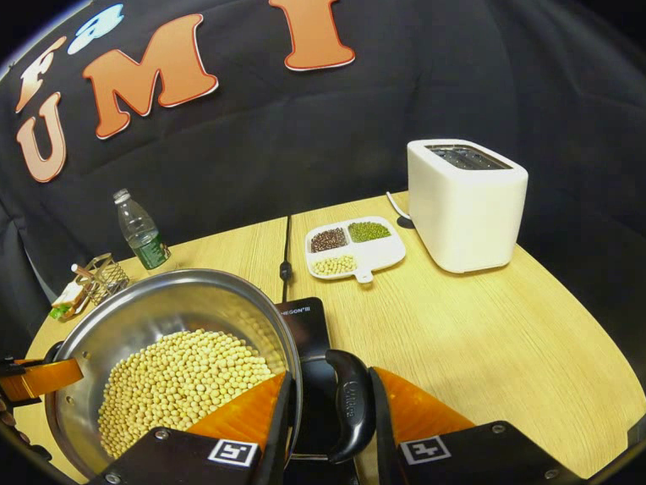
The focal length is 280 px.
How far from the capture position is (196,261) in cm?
54.7

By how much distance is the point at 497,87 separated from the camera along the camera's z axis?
1.613 ft

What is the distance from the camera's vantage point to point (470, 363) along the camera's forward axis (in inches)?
8.48

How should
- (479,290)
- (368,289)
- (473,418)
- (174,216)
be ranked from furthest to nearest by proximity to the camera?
(174,216)
(368,289)
(479,290)
(473,418)

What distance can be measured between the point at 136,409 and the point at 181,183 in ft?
1.951

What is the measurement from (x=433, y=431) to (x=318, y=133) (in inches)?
24.65

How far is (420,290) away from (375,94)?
49.9 centimetres

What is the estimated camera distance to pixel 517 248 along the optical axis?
1.104 feet

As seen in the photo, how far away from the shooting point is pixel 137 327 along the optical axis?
0.221 meters

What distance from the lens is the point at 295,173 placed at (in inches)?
24.74

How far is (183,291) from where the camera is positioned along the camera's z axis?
0.226 meters

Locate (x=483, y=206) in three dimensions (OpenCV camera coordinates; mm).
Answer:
(174, -46, 257)

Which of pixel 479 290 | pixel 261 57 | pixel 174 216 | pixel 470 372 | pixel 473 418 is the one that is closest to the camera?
pixel 473 418

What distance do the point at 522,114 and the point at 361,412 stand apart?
0.805 metres

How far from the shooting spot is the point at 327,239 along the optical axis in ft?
1.526

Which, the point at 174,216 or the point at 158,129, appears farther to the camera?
the point at 174,216

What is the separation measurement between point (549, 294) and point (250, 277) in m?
0.452

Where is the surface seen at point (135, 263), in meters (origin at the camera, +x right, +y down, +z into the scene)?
(-0.507, 0.058, 0.606)

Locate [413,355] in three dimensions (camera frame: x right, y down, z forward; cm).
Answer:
(9.3, 13.1, 24.6)

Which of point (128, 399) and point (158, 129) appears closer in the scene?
point (128, 399)

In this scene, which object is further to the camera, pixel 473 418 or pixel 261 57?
pixel 261 57

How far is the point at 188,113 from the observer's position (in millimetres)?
509

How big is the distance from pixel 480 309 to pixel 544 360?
0.362ft
